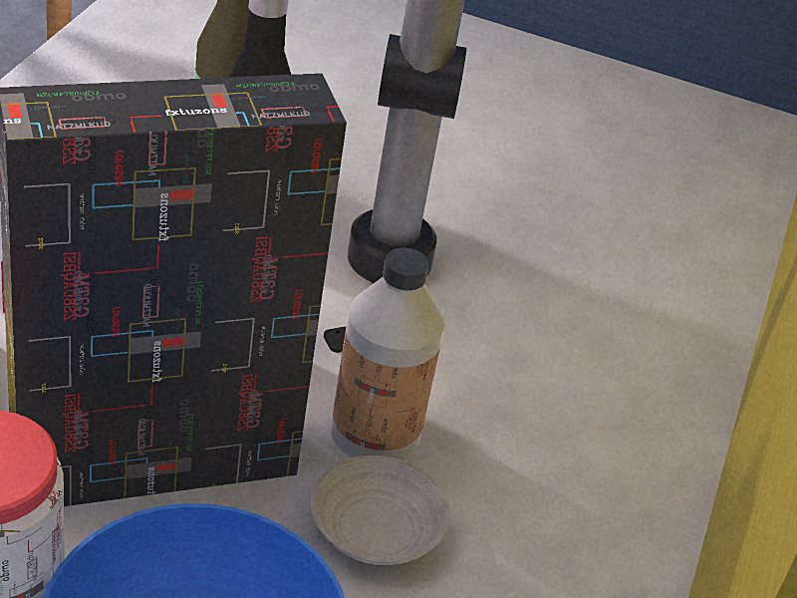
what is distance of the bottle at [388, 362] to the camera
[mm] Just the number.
996

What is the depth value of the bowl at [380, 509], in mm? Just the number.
1023

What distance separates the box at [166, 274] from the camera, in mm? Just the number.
882

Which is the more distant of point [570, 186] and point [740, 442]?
point [570, 186]

